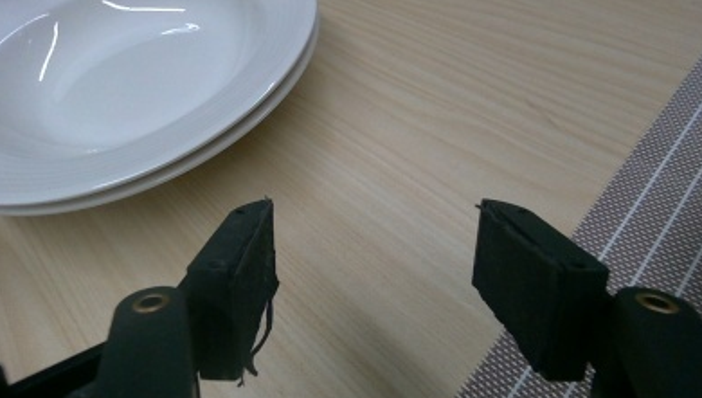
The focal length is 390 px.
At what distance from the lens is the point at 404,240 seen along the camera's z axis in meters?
0.165

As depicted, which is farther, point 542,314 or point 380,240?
point 380,240

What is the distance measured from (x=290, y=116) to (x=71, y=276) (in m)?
0.128

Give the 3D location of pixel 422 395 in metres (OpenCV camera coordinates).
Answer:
(0.024, 0.066, 0.131)

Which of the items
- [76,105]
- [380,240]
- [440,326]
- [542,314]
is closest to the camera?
[542,314]

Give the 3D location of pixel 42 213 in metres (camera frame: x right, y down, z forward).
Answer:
(-0.116, 0.005, 0.143)

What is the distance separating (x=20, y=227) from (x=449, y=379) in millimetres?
206

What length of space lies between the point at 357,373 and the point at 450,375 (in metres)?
0.032

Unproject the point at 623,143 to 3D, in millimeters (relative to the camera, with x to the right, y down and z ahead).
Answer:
(126, -26, 183)

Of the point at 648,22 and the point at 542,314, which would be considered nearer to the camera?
the point at 542,314

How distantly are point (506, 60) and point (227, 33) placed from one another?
0.537 feet

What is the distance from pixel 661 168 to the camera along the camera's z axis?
173 millimetres

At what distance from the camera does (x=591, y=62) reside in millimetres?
216

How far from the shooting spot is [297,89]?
22.4cm

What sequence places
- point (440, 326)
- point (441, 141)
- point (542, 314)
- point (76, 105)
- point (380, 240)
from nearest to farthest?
point (542, 314) → point (440, 326) → point (380, 240) → point (441, 141) → point (76, 105)

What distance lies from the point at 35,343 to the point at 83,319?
0.064 feet

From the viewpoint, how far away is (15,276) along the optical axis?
0.170 m

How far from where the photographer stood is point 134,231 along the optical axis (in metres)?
0.178

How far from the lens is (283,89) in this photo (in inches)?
6.67

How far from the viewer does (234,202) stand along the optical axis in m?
0.183

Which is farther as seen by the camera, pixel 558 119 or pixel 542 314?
pixel 558 119

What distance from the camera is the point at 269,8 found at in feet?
0.652

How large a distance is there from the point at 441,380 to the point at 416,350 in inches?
0.50
